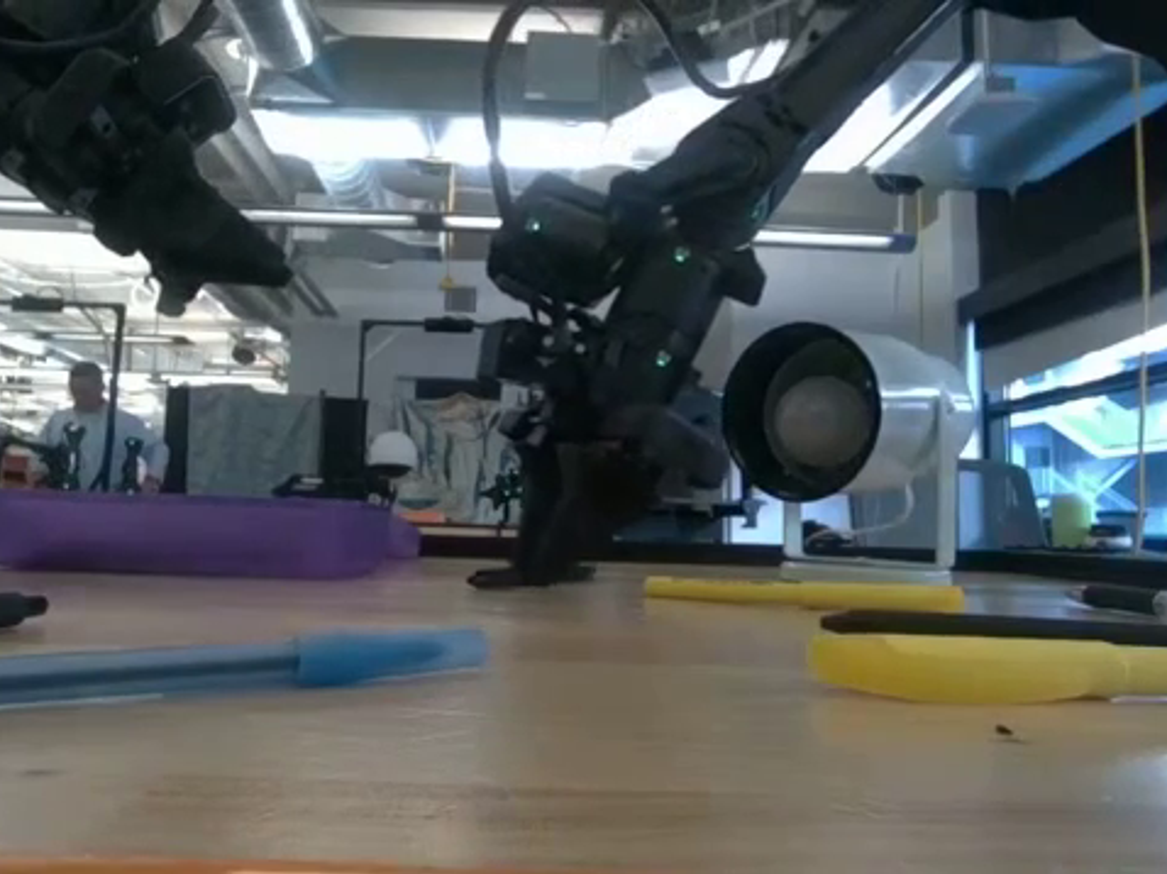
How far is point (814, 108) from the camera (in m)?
0.441
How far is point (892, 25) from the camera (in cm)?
43.5
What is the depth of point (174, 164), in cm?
40.3
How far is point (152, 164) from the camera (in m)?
0.389
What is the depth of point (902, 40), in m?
0.433
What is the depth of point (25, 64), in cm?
45.2
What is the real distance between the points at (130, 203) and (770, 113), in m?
0.339
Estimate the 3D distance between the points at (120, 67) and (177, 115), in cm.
9.3
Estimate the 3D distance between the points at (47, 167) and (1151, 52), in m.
0.563
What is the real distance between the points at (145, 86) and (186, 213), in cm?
6.2
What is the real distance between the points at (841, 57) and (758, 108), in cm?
5.3
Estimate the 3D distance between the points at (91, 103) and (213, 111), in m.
0.121
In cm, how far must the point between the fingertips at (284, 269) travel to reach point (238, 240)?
2.9
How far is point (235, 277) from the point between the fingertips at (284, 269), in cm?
3.1
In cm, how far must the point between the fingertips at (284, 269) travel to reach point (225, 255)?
3.2
